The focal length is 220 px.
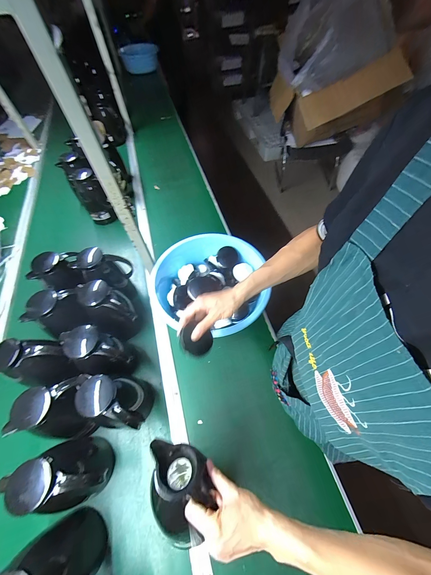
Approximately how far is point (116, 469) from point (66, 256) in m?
0.62

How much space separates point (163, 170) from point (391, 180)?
126.3 cm

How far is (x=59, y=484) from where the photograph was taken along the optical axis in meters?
0.41

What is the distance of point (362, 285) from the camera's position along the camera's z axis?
0.24m

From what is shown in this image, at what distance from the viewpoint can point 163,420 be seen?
0.64 m

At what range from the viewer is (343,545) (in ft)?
0.95

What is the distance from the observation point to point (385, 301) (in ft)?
0.71

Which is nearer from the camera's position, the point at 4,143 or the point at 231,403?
the point at 231,403

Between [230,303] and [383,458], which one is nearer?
[383,458]

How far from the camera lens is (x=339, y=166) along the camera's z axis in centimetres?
206.1

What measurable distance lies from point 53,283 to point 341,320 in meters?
0.79

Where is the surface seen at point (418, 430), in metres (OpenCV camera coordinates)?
(0.174, 0.123, 0.192)

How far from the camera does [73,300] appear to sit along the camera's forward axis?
62.5 centimetres

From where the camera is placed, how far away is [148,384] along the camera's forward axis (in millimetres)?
686

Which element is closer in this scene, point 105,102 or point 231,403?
point 231,403

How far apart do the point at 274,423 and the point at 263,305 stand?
32.2 cm

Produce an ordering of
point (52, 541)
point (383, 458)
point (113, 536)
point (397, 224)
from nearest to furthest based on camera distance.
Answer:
point (397, 224)
point (383, 458)
point (52, 541)
point (113, 536)

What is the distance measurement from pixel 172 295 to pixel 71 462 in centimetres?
45.0

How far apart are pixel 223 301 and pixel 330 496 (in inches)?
19.17

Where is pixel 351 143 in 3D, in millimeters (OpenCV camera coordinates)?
(1180, -1251, 1947)

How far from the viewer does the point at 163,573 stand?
1.598 ft

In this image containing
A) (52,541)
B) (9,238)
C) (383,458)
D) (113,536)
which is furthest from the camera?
(9,238)

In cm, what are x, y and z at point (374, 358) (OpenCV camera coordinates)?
(16.0, 7.1, 22.5)
